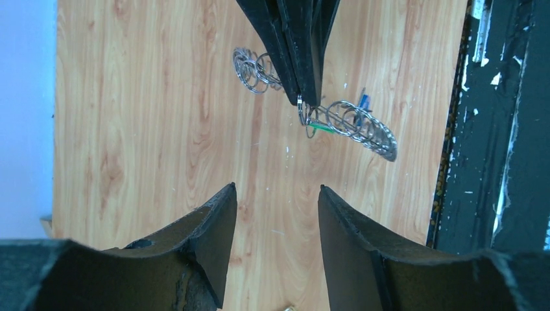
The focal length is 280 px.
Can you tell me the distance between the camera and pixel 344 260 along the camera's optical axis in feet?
0.299

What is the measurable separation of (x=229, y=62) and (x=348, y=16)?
0.191 m

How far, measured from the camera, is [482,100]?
0.355m

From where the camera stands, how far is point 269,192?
1.462ft

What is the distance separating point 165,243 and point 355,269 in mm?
52

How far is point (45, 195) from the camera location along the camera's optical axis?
587mm

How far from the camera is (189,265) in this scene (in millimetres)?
68

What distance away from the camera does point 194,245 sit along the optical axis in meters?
0.074

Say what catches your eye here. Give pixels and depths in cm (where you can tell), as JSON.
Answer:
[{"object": "keyring", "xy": [353, 124]}, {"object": "blue key", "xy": [363, 100], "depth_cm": 39.5}, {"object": "green key", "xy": [322, 127]}]

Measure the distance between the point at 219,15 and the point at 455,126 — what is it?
0.386m

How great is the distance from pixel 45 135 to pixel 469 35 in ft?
2.519

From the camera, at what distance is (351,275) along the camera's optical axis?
83 mm

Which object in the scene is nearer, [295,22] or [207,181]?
[295,22]

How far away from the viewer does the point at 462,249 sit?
1.220 feet

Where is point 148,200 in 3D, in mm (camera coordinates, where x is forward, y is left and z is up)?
(514, 241, -78)

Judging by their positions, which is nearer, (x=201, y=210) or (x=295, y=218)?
(x=201, y=210)

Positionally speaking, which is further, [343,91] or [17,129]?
[17,129]

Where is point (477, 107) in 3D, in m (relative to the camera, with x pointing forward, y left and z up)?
(0.357, -0.254, 0.066)
